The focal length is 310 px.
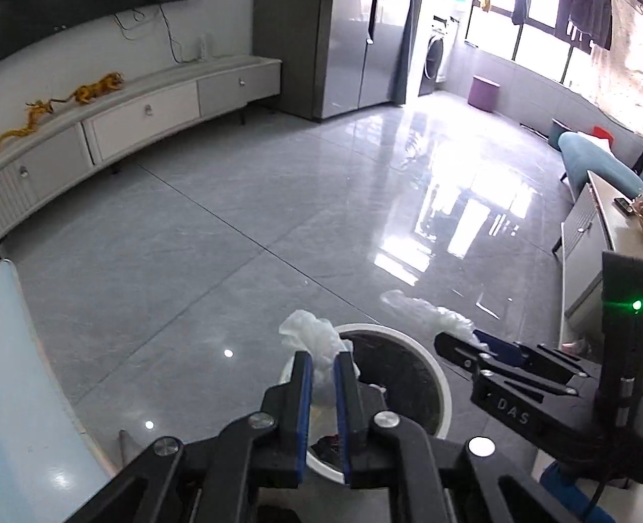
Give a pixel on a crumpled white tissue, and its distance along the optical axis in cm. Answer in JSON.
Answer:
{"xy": [312, 338], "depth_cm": 14.2}

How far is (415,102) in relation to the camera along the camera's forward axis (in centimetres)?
250.5

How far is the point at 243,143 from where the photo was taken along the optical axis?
1512 millimetres

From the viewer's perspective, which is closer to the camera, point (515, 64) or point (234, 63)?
point (234, 63)

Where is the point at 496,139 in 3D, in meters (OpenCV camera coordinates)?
(1.450, -1.038, 2.142)

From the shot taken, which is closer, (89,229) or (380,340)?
(380,340)

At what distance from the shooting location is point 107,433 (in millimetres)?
508

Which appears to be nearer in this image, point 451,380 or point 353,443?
point 353,443

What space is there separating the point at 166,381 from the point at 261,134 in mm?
1393

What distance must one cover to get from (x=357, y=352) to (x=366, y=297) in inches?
14.85

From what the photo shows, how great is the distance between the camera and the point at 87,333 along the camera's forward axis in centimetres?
68.4

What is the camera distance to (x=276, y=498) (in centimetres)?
43.5

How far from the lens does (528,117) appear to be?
8.767 ft

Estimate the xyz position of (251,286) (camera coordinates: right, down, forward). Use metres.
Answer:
(-0.198, 0.070, 0.861)

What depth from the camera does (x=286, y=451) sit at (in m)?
0.069

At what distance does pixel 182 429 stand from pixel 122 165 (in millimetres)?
1399

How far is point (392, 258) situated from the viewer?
3.261ft

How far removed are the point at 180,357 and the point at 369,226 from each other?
2.482 ft
